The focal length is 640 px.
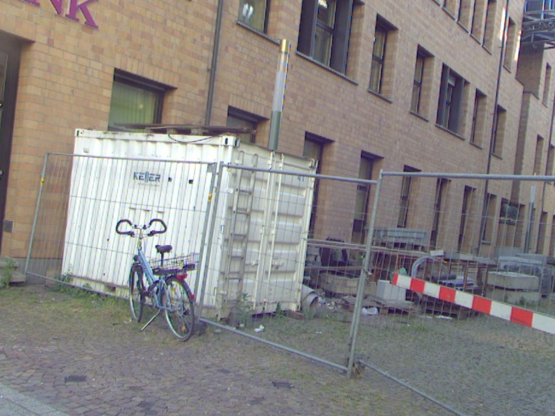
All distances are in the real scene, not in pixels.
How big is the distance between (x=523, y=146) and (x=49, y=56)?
27.6 meters

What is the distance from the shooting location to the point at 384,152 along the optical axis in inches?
764

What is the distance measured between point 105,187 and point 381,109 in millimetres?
11381

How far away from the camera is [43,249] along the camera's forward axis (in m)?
10.0

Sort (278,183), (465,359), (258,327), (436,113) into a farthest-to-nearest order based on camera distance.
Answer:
(436,113)
(278,183)
(258,327)
(465,359)

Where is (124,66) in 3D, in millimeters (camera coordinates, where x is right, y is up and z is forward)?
(-2609, 2318, 11018)

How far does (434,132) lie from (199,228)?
51.5 feet

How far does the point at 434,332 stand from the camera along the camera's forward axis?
9805 millimetres

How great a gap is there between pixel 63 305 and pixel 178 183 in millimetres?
2217

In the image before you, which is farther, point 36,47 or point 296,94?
point 296,94

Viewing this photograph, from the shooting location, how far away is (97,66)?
417 inches

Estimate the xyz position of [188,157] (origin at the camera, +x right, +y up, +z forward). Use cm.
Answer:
(-118, 64, 861)

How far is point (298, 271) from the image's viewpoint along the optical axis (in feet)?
32.7

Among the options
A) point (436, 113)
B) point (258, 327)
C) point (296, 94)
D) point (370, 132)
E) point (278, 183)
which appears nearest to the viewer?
point (258, 327)

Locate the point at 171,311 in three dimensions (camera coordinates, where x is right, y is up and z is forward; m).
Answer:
(-1.16, -1.10, 7.04)

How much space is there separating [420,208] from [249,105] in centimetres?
1011

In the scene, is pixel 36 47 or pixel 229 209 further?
pixel 36 47

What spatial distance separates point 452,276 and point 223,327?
770cm

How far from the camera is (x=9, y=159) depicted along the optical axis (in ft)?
32.2

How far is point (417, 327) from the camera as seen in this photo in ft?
32.2

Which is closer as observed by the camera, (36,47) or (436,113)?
(36,47)

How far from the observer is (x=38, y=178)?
9.86m

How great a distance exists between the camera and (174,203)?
8711mm
